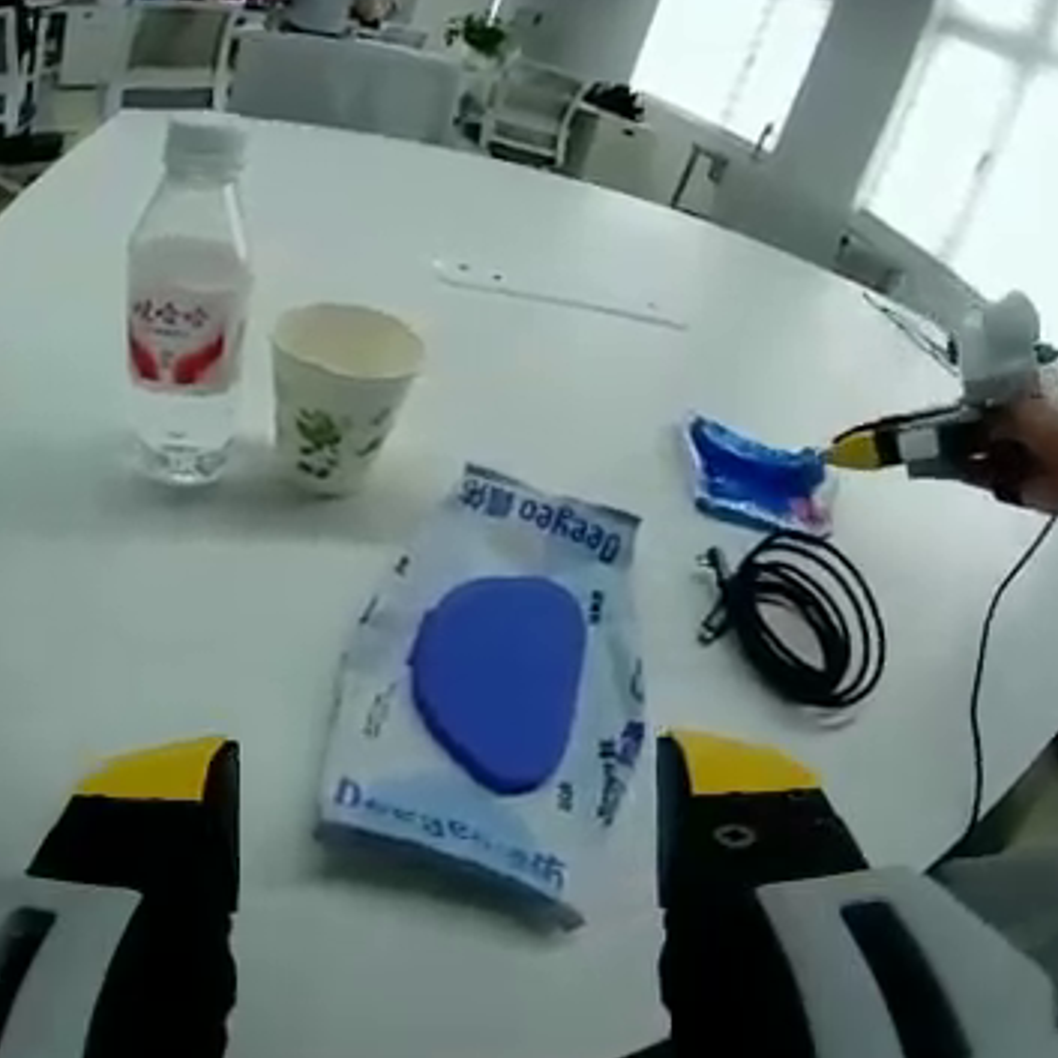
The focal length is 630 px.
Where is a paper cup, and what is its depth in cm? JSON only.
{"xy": [355, 400], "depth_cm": 27.7}
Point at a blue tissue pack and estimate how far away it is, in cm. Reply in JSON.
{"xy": [487, 720], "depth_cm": 23.5}
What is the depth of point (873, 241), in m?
2.294
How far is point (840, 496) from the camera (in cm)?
48.4
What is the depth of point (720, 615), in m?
0.330
